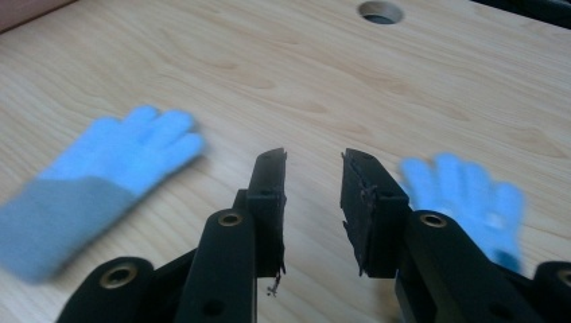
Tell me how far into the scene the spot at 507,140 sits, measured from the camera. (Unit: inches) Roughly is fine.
Approx. 8 inches

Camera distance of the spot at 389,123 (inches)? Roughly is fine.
Approx. 9 inches

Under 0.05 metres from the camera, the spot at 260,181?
No

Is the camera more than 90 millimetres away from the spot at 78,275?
Yes

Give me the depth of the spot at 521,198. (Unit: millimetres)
Approx. 185 millimetres

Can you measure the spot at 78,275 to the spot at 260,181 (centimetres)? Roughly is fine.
Approx. 14 centimetres

